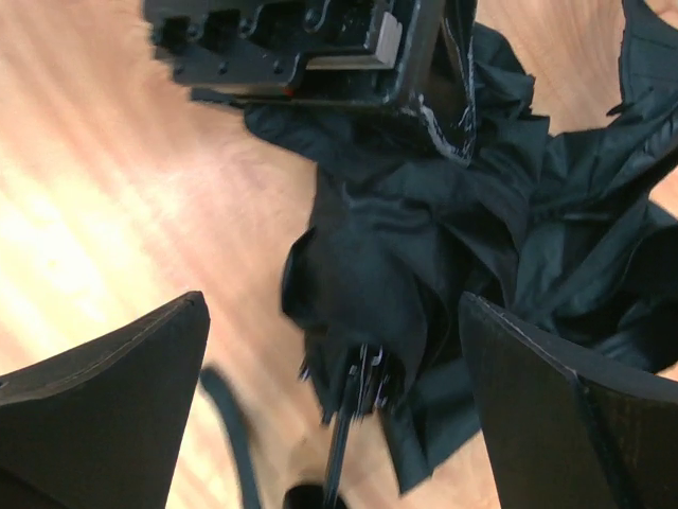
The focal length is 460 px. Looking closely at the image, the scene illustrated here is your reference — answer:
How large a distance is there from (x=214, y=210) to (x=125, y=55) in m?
0.073

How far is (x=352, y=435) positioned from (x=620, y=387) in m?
0.154

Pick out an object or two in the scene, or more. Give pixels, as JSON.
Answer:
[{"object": "thin shaft", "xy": [344, 424]}]

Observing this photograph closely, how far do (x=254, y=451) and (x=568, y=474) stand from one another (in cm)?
15.4

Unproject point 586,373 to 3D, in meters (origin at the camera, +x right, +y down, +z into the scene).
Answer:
(0.044, 0.021, 0.081)

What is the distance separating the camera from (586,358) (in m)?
0.091

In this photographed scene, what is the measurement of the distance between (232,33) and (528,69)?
0.497 ft

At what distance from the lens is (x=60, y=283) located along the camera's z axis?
19.0 cm

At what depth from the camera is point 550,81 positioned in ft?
0.678

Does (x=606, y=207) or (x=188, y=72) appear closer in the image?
(x=188, y=72)

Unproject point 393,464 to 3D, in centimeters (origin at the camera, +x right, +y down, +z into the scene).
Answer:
(2.5, 9.8, 21.1)

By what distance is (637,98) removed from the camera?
0.207 metres

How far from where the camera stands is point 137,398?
97mm

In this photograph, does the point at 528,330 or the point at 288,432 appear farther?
the point at 288,432

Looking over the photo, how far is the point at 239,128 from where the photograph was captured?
0.193 meters

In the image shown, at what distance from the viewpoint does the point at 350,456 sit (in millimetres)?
209

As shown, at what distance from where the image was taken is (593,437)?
0.073m

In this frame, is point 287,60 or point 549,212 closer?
point 287,60
